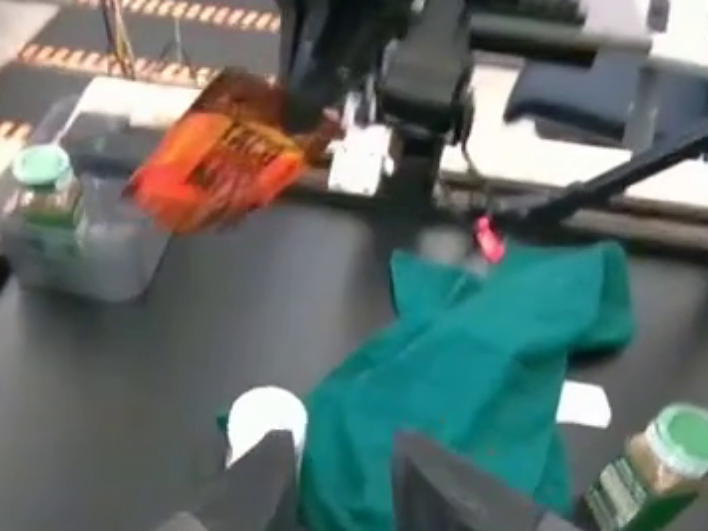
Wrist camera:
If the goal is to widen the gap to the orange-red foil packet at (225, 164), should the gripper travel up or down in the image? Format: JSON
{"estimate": "down"}

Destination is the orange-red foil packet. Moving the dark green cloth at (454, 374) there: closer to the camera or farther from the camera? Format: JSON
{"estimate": "closer"}

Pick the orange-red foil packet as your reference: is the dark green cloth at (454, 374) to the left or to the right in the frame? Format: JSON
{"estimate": "right"}

